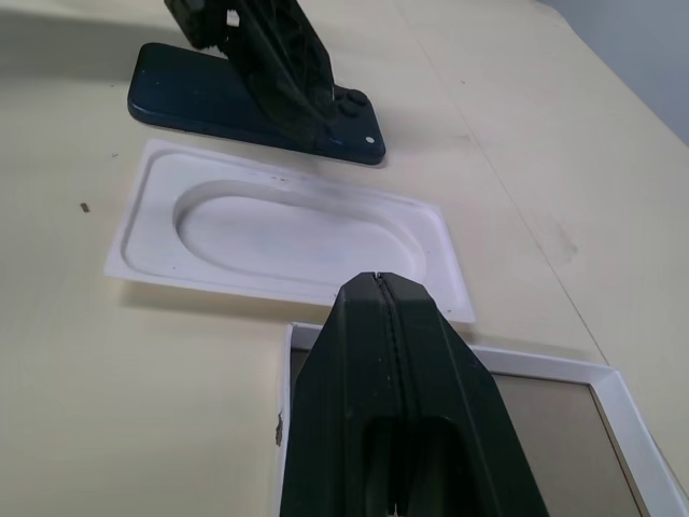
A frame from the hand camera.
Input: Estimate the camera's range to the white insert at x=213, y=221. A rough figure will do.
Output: It's 22 centimeters away.
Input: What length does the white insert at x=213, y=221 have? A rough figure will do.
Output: close to 18 centimeters
